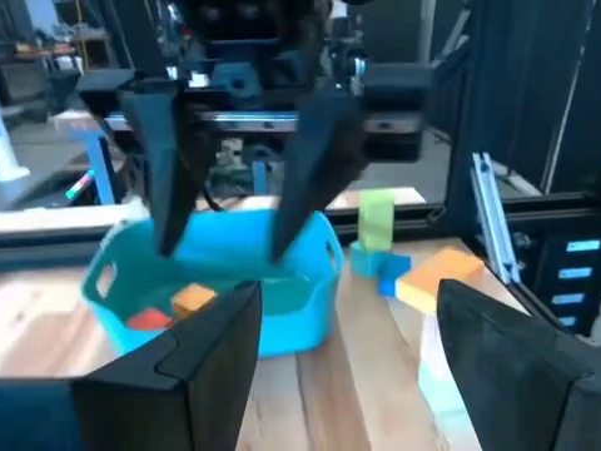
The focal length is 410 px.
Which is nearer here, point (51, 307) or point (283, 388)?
point (283, 388)

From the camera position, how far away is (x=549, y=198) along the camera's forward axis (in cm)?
56.9

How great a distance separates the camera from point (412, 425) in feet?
0.915

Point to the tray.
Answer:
(288, 312)

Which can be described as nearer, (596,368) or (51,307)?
(596,368)

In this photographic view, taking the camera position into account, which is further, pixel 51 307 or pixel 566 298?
pixel 566 298

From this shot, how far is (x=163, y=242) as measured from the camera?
18.4 centimetres

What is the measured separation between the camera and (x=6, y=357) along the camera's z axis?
0.360 meters

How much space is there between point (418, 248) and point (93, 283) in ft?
1.173

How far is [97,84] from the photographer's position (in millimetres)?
213

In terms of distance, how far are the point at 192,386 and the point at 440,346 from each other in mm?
242

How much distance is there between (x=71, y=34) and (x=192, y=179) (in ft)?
17.712

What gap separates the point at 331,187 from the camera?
0.205 m

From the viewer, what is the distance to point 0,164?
3303 mm

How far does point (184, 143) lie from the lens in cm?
20.8

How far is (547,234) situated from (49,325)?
0.591m

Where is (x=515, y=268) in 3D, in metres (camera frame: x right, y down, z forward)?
(0.234, 0.047, 0.430)

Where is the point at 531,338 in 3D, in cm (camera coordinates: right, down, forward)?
(4.1, 2.0, 7.0)
